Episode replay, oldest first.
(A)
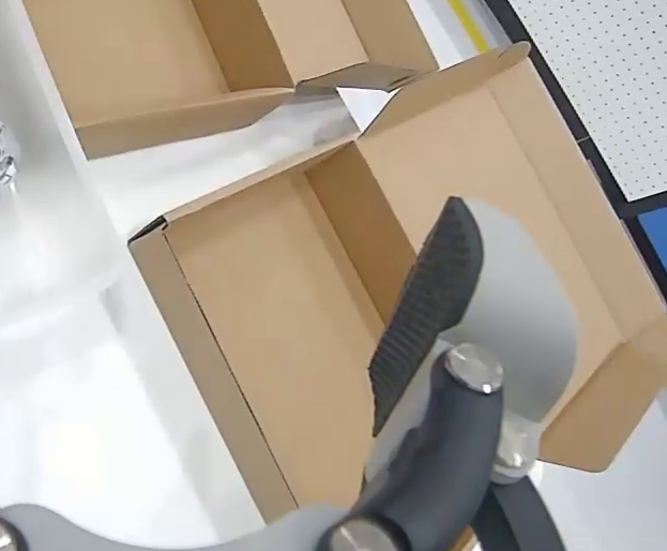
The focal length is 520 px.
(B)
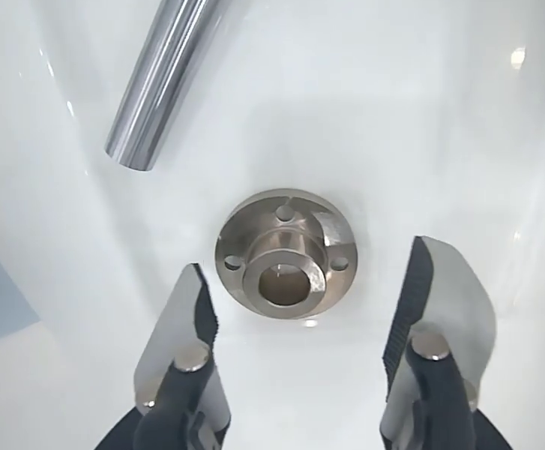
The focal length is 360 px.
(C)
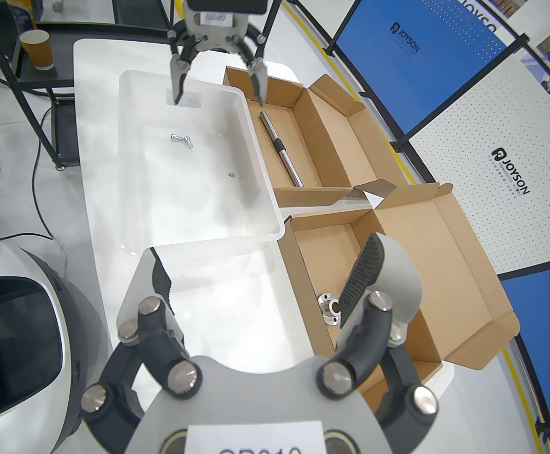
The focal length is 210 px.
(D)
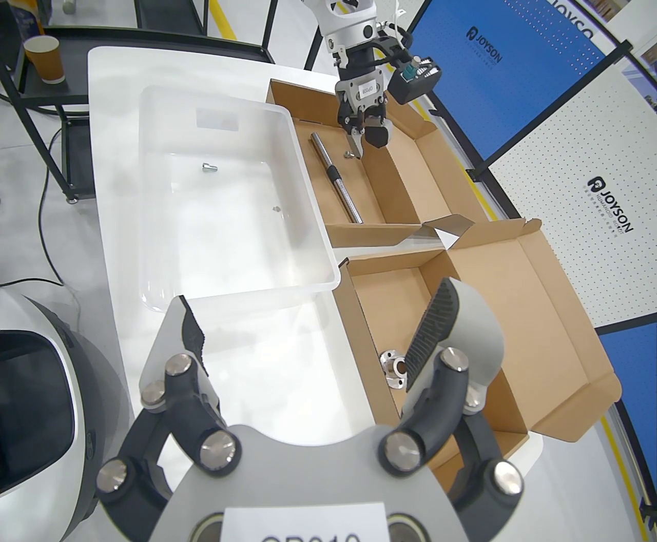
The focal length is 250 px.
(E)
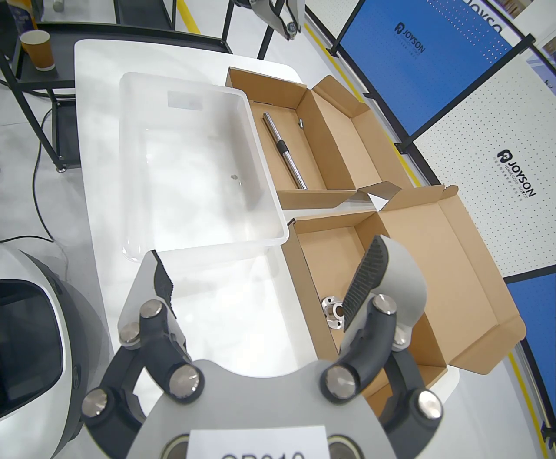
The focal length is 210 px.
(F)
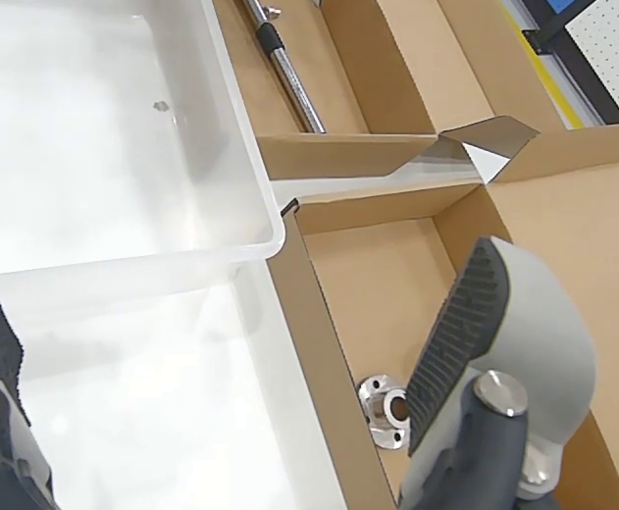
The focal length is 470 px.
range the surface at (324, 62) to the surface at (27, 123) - 0.313 m.
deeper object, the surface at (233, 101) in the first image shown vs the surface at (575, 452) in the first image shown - The surface at (575, 452) in the first image shown.
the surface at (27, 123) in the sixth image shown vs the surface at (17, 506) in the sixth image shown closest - The surface at (17, 506) in the sixth image shown.
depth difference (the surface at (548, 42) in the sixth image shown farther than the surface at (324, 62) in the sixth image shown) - 1.689 m.
